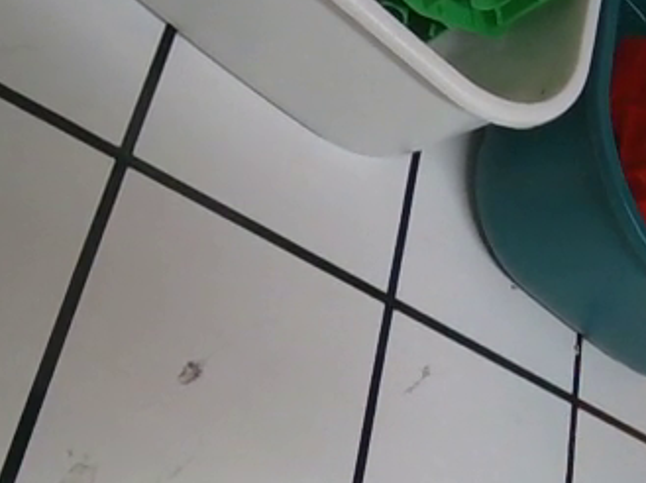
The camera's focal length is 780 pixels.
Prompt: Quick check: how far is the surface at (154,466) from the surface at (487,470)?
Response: Approx. 12.5 centimetres.

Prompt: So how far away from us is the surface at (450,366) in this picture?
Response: Approx. 26.7 centimetres.

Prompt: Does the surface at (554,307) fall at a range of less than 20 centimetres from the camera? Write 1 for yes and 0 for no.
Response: 0

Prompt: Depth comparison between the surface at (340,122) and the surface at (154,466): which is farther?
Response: The surface at (340,122).

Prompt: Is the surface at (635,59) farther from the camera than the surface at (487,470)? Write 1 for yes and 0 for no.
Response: 1

